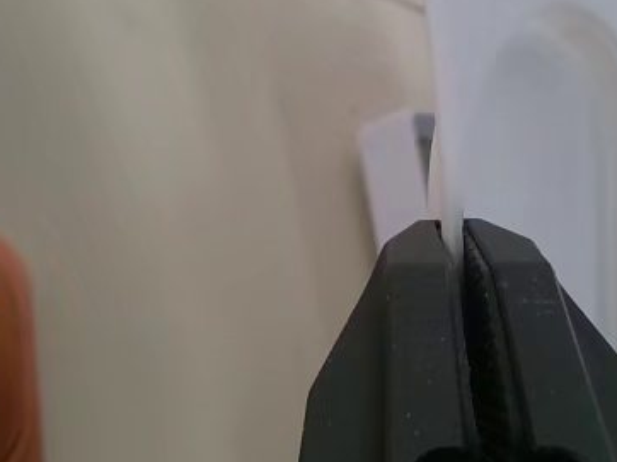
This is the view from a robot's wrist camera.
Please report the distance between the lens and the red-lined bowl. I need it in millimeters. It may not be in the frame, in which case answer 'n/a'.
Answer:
n/a
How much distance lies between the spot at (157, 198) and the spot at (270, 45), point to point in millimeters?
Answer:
They're about 70 mm apart.
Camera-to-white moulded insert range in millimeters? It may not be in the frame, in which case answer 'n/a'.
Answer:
It's about 136 mm away.
